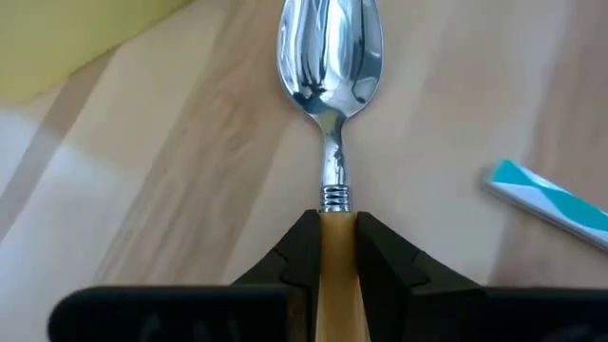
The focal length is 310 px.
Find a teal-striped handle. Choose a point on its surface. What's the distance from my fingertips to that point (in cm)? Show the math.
Where the fingertips would meet: at (339, 225), depth ≈ 10.9 cm
Teal-striped handle: at (546, 204), depth ≈ 9.0 cm
Ahead = object depth - fingertip depth = 9.0 - 10.9 = -1.9 cm
Right of the fingertips ≈ 5.9 cm
Down from the fingertips ≈ -0.9 cm
Total distance = √(ahead² + right² + down²) = √((-1.9)² + 5.9² + (-0.9)²) = 6.3 cm
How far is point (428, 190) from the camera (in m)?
0.10
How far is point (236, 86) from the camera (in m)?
0.11
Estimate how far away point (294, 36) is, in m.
0.10
